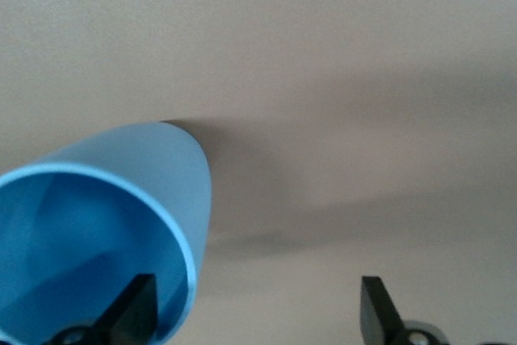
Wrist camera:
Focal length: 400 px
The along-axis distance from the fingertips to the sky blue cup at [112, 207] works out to 5.5 cm.
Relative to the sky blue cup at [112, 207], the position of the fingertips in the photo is lower.
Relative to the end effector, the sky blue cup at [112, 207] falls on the left.
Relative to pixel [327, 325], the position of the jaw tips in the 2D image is higher.
